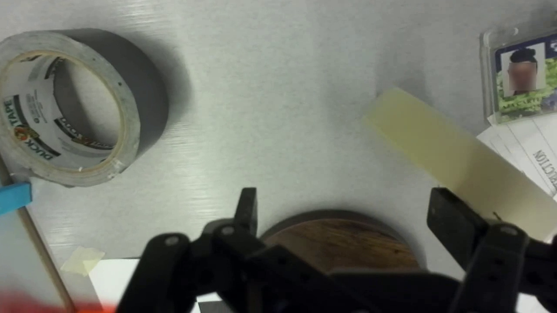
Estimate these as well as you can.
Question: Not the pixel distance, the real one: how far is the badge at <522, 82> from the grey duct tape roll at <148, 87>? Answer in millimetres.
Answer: About 260 millimeters.

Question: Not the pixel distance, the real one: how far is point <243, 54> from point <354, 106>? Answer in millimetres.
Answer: About 91 millimeters.

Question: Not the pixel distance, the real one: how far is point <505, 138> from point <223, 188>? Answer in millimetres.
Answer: About 226 millimeters.

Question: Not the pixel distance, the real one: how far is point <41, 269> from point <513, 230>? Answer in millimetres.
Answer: About 395 millimeters.

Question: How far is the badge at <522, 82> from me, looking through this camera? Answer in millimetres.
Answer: It's about 221 millimeters away.

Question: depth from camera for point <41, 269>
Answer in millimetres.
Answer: The depth is 322 millimeters.

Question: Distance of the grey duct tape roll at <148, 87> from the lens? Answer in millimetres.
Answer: 223 millimeters.

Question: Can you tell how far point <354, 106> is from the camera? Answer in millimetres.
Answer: About 242 millimeters.

